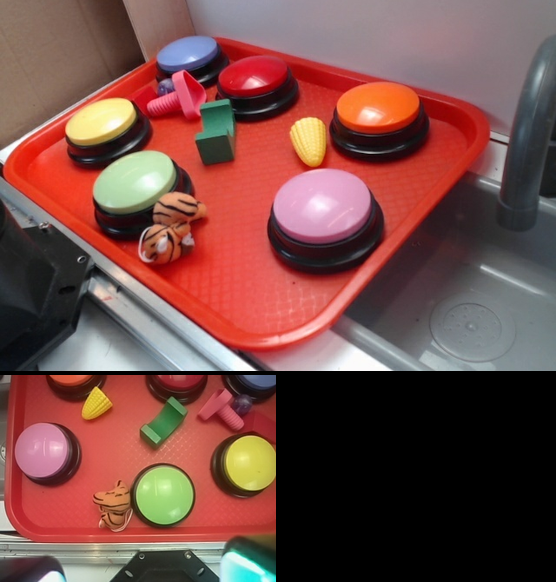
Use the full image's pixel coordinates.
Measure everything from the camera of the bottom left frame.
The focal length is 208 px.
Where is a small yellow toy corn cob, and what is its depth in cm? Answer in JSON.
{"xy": [96, 404], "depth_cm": 26.3}
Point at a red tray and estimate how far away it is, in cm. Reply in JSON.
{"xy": [69, 520], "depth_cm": 27.8}
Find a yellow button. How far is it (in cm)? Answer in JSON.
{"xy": [249, 463], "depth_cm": 25.6}
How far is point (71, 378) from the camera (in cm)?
25.7
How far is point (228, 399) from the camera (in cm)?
24.6
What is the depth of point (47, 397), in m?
0.287
